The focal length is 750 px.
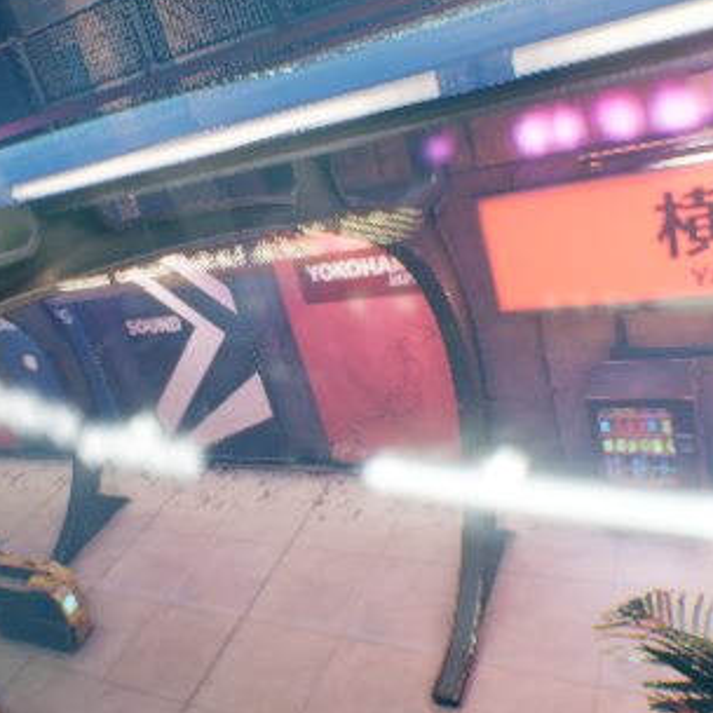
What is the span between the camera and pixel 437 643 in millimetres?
9524

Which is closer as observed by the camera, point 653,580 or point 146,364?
point 653,580

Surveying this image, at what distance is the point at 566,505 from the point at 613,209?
426cm

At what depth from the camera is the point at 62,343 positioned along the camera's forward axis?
41.5 feet

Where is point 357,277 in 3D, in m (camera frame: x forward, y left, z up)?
(11.14, 0.07, 1.15)

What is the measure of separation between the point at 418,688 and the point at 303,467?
5103 mm

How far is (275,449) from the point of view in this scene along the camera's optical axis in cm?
1349

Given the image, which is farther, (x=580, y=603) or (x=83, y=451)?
(x=83, y=451)

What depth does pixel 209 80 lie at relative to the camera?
10.5 metres

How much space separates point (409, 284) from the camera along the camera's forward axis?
1092 cm

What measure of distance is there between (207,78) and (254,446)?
6.47 metres

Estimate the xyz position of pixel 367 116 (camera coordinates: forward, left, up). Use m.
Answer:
(2.89, -0.02, 0.91)

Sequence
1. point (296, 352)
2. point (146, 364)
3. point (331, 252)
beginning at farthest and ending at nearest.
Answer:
1. point (146, 364)
2. point (296, 352)
3. point (331, 252)

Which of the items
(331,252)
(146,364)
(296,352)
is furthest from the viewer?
(146,364)

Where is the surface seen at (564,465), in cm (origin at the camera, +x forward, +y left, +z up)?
(1171, -287, -157)

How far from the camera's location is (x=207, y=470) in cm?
1434

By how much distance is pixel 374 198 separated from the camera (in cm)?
1059

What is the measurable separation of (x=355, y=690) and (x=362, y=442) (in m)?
4.37

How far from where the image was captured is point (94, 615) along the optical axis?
11.2 metres

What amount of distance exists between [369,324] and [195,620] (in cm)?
502

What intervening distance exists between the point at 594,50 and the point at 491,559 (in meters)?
8.80

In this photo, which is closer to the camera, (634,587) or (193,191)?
(634,587)

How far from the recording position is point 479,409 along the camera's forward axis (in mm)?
10192
